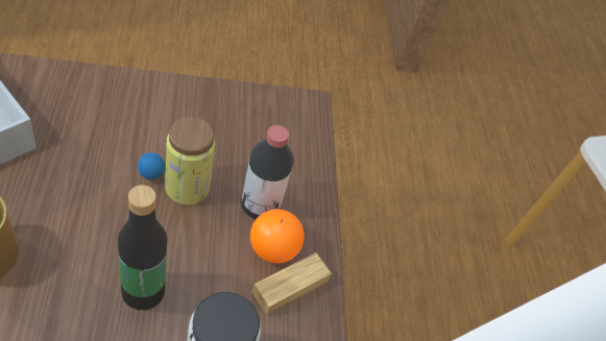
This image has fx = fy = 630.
Estimate the distance from the camera to the block at (291, 283). I need it in mm. 900
Measure how far the jar at (189, 160) and the block at (291, 283) are from each other. I need it in mm. 227
How far away does the spot at (73, 318) sit from the point where this was shot (mm)? 832
Depth reading at the bottle at (142, 252) (mm)? 745
